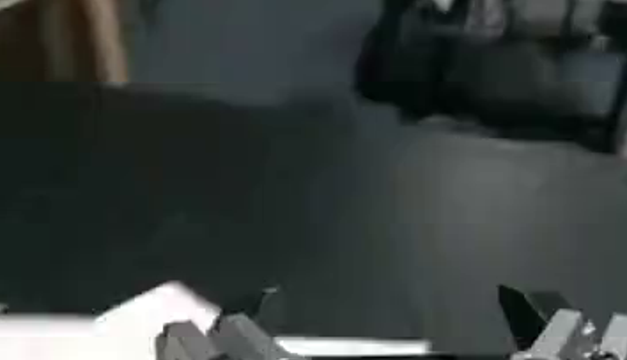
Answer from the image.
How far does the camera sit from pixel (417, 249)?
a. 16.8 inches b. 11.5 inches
a. 16.8 inches
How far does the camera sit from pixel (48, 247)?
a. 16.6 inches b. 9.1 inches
a. 16.6 inches
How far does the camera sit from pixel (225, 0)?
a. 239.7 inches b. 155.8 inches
b. 155.8 inches
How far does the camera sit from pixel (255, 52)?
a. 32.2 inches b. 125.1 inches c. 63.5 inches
b. 125.1 inches
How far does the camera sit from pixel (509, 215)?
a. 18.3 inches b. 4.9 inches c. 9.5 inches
a. 18.3 inches
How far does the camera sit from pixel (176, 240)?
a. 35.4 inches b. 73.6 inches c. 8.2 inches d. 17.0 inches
d. 17.0 inches
